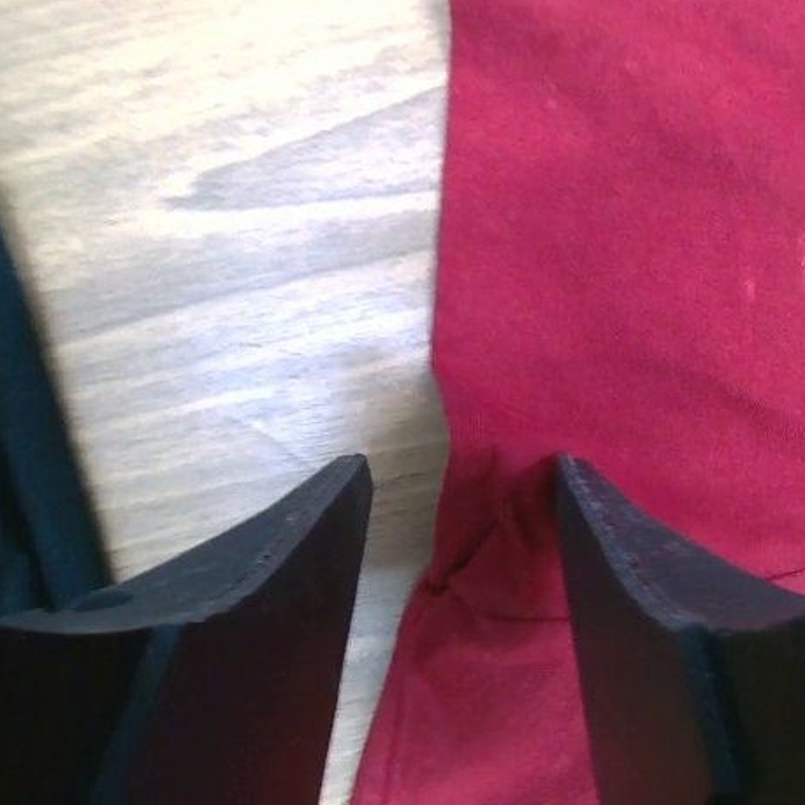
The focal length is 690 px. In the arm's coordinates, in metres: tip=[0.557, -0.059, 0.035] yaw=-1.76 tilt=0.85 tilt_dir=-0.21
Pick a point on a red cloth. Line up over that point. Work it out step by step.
Red cloth: at (742, 278)
Where the gripper would land: (461, 464)
Error right in the image ≈ 0.063 m
Error up in the image ≈ 0.040 m
Image right, in the arm's axes = (cos(yaw), sin(yaw)) = (cos(-1.76), sin(-1.76)) = (-0.188, -0.982)
Image up, in the arm's axes = (-sin(yaw), cos(yaw)) = (0.982, -0.188)
Move = error right × image right + error up × image up = 0.063 × (-0.188, -0.982) + 0.040 × (0.982, -0.188) = (0.027, -0.069) m
New position = tip + move = (0.557, -0.059) + (0.027, -0.069) = (0.584, -0.128) m
Distance to move = √(0.027² + (-0.069)²) = 0.074 m
Already lined up (within 0.02 m)? 0.074 ≥ 0.02, so no
